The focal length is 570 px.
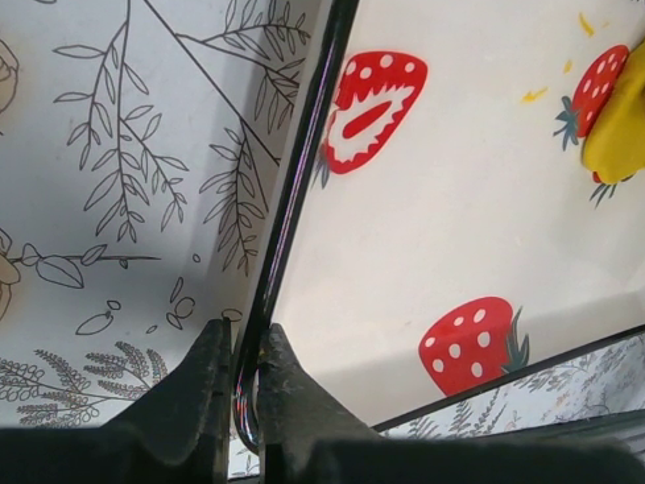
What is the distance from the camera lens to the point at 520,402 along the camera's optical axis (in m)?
0.342

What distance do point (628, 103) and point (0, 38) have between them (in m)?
0.221

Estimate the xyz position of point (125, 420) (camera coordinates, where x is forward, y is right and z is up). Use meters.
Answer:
(0.078, -0.029, -0.026)

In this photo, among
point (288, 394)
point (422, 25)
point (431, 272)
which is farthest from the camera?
point (431, 272)

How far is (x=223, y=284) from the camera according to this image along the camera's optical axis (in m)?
0.146

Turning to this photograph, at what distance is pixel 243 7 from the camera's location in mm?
116

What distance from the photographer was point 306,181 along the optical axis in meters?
0.141

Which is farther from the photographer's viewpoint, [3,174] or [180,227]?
[180,227]

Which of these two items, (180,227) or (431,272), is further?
(431,272)

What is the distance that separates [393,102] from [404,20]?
2.0 centimetres

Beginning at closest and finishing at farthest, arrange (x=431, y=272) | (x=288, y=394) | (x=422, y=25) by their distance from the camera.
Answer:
(x=288, y=394) < (x=422, y=25) < (x=431, y=272)

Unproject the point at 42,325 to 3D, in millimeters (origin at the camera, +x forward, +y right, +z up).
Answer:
(116, -61, -18)

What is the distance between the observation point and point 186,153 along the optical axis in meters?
0.122

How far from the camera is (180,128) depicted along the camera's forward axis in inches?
4.65

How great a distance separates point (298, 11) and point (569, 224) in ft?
0.606

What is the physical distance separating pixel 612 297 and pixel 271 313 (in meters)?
0.274

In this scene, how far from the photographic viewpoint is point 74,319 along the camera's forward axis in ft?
0.394

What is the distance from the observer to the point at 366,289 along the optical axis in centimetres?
18.5

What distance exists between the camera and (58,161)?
103 mm

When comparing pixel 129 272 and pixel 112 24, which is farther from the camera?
pixel 129 272

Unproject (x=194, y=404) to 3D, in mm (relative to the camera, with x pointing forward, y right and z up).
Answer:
(86, -20, -25)

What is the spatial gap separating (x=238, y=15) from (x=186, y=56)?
1.4 centimetres

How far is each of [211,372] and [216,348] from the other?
0.048ft
